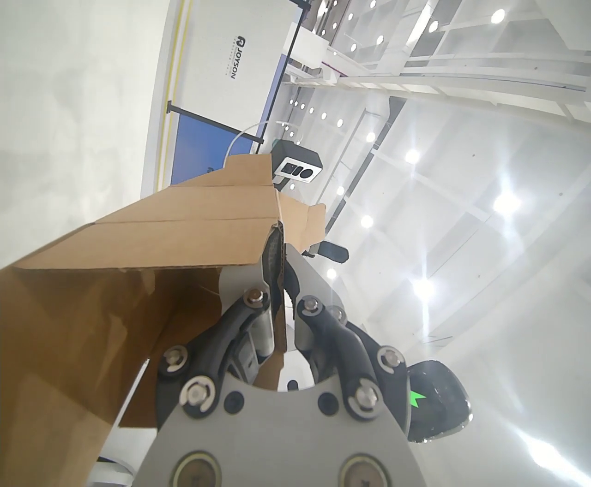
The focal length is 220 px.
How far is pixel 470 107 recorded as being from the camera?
12.390ft

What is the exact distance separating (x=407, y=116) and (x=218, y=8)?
4549mm

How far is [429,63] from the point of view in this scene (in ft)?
12.910

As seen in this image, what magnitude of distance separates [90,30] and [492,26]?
5418mm

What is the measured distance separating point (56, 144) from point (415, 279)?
525.6 cm

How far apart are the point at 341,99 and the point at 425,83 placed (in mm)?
2978

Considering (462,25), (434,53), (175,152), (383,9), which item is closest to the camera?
(175,152)

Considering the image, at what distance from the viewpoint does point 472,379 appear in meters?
3.415

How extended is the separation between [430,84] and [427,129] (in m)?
0.898

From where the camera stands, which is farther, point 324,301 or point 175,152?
point 175,152

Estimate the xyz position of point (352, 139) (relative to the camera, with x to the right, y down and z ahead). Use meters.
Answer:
(1.924, -2.995, 6.018)

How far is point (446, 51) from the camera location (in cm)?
358.6

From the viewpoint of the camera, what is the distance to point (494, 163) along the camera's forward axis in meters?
3.520

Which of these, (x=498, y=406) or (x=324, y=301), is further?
(x=498, y=406)

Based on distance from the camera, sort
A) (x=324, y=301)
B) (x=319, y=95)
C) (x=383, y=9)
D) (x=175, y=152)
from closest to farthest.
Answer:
(x=324, y=301), (x=175, y=152), (x=383, y=9), (x=319, y=95)

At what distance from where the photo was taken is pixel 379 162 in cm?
537.8

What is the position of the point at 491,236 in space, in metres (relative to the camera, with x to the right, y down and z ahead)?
(3.502, -0.179, 3.525)

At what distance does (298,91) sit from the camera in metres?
7.223

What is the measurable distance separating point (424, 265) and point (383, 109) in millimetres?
3911

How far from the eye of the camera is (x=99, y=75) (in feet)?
0.904

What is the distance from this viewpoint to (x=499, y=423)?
275.1 cm

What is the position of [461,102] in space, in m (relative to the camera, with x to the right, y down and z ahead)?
(3.362, -2.730, 3.875)

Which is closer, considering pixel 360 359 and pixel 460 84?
pixel 360 359
